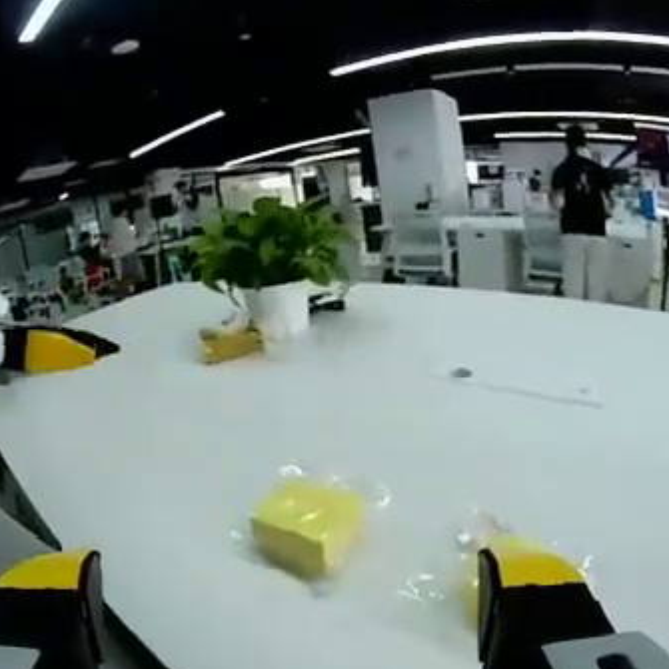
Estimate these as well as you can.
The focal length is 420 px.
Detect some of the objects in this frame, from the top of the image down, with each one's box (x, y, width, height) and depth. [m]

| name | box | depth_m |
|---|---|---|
| computer monitor | [359, 142, 18, 46] | 5.247 |
| computer monitor | [150, 196, 28, 24] | 5.549 |
| green potted plant | [192, 198, 157, 141] | 0.812 |
| white office chair | [389, 214, 64, 68] | 3.438 |
| white office chair | [521, 216, 42, 76] | 2.721 |
| white office chair | [457, 226, 52, 66] | 2.974 |
| yellow wrapped block | [200, 328, 64, 37] | 0.879 |
| yellow wrapped block | [252, 481, 111, 98] | 0.348 |

